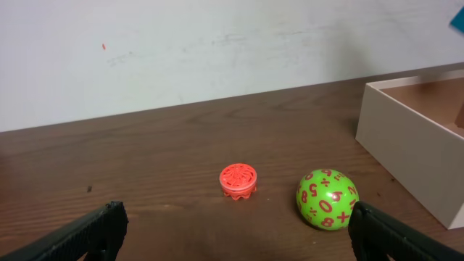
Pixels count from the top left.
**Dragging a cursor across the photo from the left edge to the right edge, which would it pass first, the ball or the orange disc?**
the orange disc

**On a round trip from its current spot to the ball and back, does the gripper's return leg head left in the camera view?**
yes

